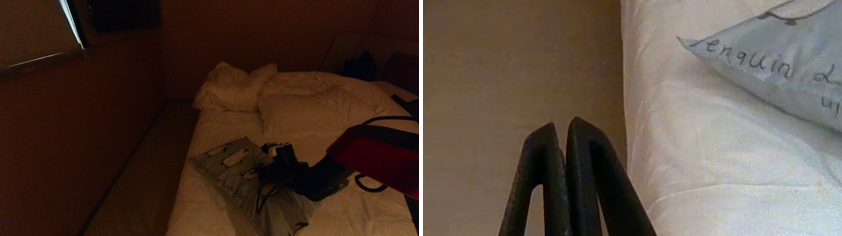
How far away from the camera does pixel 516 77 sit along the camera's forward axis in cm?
158.0

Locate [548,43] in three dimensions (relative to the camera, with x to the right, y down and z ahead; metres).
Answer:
(-0.282, -0.247, 1.732)

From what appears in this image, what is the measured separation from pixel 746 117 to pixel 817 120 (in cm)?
8.0

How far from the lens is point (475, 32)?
1732mm

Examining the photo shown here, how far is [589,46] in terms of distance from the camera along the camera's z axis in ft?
5.715

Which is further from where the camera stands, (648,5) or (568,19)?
(568,19)

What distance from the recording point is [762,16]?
0.682m

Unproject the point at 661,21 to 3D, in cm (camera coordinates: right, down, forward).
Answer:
(4.1, -15.3, 87.6)

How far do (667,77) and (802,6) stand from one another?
18.6cm

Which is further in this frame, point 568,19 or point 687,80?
point 568,19

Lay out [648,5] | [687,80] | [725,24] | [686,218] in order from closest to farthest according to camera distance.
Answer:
1. [686,218]
2. [687,80]
3. [725,24]
4. [648,5]

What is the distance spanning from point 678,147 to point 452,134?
89.2 cm

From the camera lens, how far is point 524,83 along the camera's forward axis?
1.565 meters

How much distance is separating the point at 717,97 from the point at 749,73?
0.061 m

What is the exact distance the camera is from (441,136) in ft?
4.446

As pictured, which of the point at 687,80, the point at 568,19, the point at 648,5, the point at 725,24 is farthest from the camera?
the point at 568,19

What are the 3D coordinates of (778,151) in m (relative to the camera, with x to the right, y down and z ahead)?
(0.161, 0.040, 0.637)

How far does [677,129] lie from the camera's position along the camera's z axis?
0.682 m

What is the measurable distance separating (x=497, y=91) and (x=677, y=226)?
3.504 ft

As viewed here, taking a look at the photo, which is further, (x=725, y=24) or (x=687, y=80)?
(x=725, y=24)

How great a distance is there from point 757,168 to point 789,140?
6.4 centimetres

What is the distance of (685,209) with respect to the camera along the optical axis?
59.0cm

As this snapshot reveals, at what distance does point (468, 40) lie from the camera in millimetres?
1697
